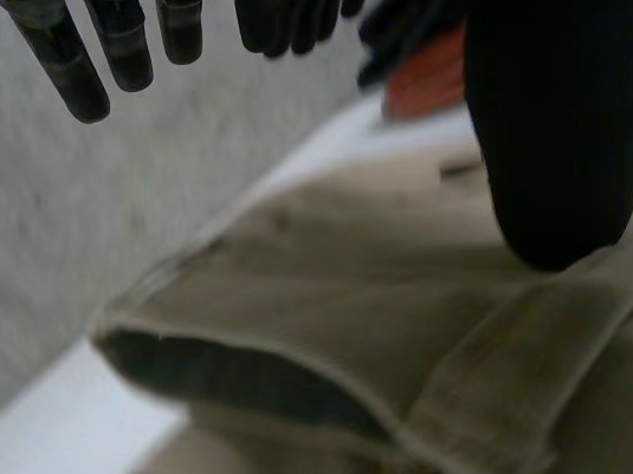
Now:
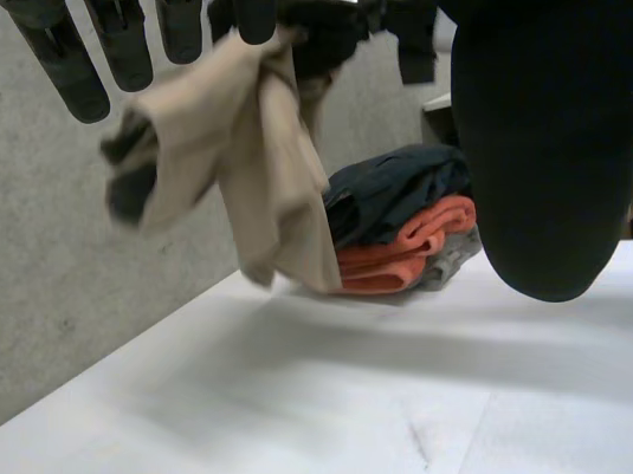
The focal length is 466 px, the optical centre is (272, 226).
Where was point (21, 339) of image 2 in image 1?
[92, 242]
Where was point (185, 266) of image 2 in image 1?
[250, 141]
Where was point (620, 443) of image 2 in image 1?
out of view
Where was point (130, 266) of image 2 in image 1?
[188, 150]
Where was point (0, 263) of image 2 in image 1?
[46, 165]
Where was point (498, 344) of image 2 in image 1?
out of view
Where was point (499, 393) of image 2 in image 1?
out of view
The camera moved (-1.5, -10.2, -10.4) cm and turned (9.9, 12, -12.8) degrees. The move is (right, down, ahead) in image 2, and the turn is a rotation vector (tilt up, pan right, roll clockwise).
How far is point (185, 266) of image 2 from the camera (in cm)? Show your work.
Same point in image 1: (250, 141)
Lens distortion: small
Corrected for the turn = (250, 141) rotated by (-9.9, -12, 12.8) degrees = (162, 207)
Disparity in y = 207 - 266 = -59 px
Pixels from centre = 207 - 226 = -19 px
Depth = (focal length × move down - pixels from centre × move ahead) / disparity = (466 × (-10.2) - (-19) × (-10.4)) / (-59) = (-4753.2 - 197.6) / (-59) = -4950.8 / (-59) = 83.9 cm
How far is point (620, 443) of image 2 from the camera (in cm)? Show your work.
Same point in image 1: out of view, so can't triangulate
Depth by eye ≈ 31.7 cm
